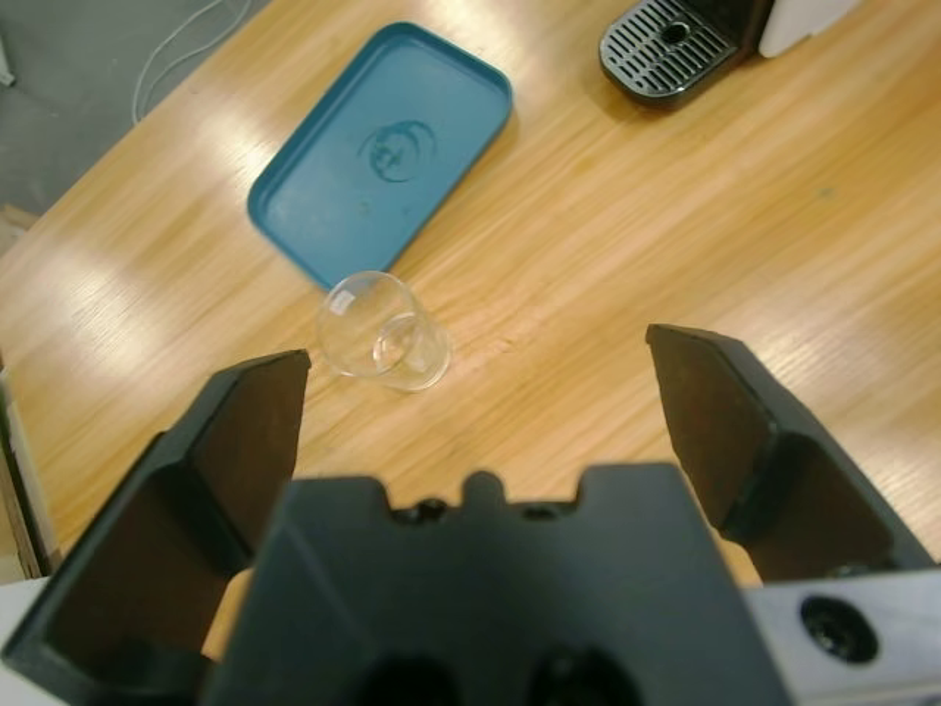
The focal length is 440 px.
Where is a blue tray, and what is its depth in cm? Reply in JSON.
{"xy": [413, 111], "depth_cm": 39.4}
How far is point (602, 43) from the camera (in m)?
0.334
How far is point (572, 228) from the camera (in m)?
0.344
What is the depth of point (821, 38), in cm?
31.7
